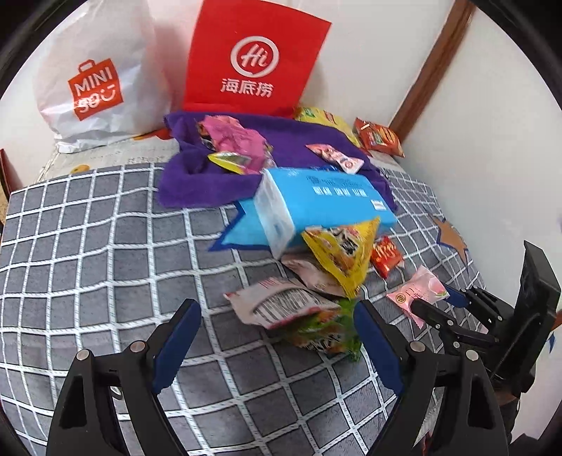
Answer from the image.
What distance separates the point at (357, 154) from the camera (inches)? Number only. 15.1
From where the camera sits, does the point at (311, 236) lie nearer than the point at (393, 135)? yes
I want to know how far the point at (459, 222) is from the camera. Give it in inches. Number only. 19.6
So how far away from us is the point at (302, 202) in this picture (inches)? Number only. 7.9
